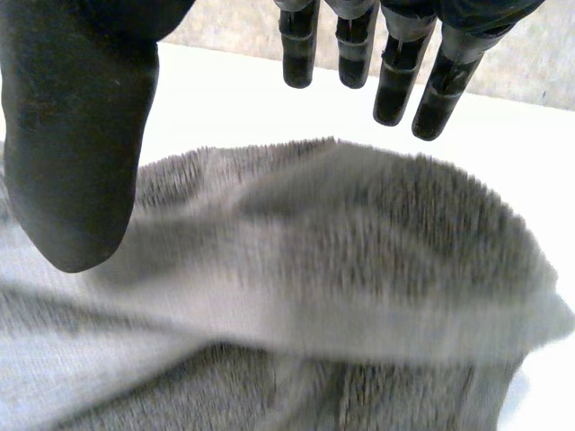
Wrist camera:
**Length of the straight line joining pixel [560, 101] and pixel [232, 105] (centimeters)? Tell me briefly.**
Measured in 3D, the distance from pixel [560, 101] to pixel [232, 105] is 44.8 cm.

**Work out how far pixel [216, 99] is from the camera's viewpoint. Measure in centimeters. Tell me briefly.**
The distance between the lens and pixel [216, 99] is 48.8 cm.

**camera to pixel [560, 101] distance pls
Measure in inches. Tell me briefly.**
The camera sees pixel [560, 101] at a depth of 18.9 in.

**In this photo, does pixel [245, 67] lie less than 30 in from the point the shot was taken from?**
Yes

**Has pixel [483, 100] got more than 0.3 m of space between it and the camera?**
Yes

